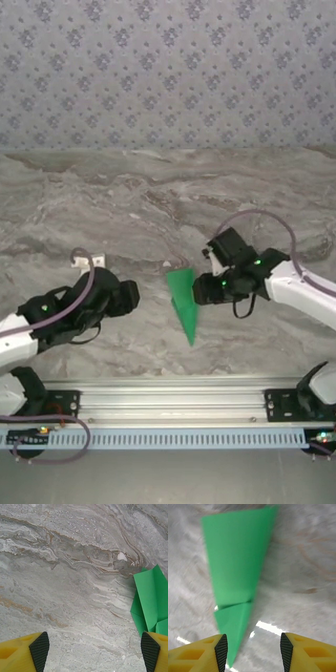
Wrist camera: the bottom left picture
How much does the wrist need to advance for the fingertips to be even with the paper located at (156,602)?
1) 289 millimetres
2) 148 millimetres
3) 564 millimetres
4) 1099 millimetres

2)

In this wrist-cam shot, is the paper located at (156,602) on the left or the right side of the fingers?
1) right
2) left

1)

